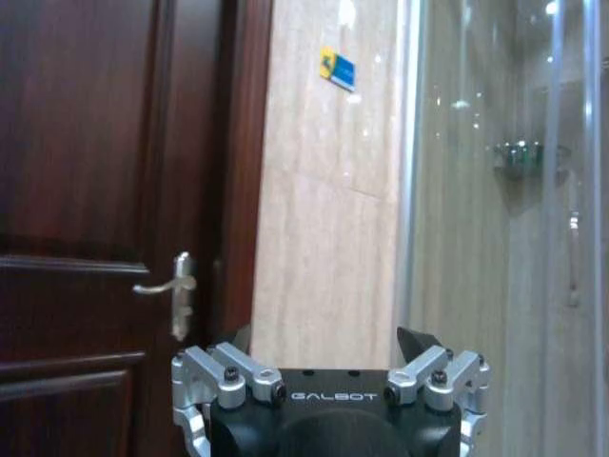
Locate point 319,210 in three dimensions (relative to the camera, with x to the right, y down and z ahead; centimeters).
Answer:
(3.0, -3.8, 80.0)

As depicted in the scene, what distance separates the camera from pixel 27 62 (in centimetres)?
55.1

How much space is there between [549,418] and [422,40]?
0.862 meters

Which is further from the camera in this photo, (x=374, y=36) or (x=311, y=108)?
(x=374, y=36)

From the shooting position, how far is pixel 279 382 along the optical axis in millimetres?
127

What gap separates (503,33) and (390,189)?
426 mm

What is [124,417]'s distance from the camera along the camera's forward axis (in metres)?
0.634

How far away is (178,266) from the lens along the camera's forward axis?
687 mm

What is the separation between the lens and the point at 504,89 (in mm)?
800

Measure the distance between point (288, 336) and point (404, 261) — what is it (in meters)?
0.426

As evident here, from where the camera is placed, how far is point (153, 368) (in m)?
0.664

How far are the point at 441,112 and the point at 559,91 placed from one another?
0.974 ft

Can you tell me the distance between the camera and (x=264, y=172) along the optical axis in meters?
0.713

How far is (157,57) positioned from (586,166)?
94.9cm

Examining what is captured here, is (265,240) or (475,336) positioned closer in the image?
(265,240)

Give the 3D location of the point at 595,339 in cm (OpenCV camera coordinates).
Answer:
(59.4, 16.9, 63.1)

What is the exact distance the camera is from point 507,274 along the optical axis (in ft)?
2.449

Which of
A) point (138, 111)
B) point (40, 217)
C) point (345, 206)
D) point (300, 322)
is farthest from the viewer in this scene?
point (345, 206)

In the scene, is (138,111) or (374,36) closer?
(138,111)

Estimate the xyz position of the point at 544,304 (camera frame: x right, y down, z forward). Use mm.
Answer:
(526, 123, 678)

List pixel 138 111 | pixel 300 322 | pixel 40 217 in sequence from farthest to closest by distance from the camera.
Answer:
pixel 300 322 > pixel 138 111 > pixel 40 217

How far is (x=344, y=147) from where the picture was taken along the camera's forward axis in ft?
2.806

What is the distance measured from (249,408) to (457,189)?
2.896 ft
